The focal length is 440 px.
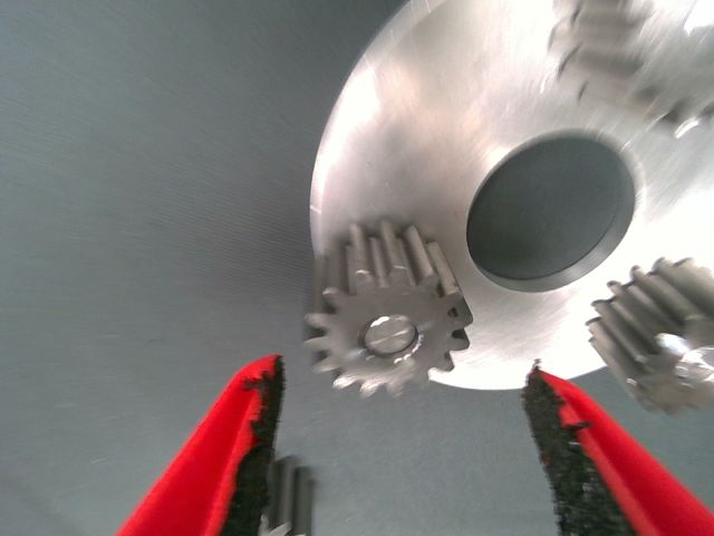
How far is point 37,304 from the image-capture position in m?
0.136

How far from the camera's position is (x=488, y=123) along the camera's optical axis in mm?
112

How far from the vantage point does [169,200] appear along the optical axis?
0.122m

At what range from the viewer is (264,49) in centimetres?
10.5

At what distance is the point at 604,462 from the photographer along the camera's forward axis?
6.5 cm

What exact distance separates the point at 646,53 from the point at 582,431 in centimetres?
7.0

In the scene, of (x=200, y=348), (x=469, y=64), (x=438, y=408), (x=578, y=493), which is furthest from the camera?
(x=438, y=408)

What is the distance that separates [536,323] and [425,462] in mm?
93

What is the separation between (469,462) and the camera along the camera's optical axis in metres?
0.206

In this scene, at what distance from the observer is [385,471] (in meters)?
0.203

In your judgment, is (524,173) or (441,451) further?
(441,451)

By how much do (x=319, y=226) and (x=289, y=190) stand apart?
0.043ft

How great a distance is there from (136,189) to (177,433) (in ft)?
0.340

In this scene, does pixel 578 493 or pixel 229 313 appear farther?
pixel 229 313

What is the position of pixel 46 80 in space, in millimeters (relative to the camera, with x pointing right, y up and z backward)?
(-76, 46, -103)

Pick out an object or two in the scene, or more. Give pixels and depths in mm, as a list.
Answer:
- smaller gear (385, 307): 104 mm

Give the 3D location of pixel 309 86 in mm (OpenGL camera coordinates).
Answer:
(-14, 47, -110)

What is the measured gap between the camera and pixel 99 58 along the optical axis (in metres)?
0.102
